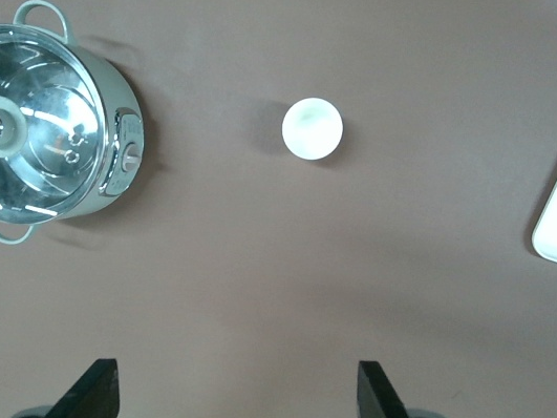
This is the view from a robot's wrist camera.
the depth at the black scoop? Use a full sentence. I can't tell, because I don't see any black scoop.
Point to a lidded pot. column 25, row 120
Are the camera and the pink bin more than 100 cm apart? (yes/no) I can't find the pink bin in this picture.
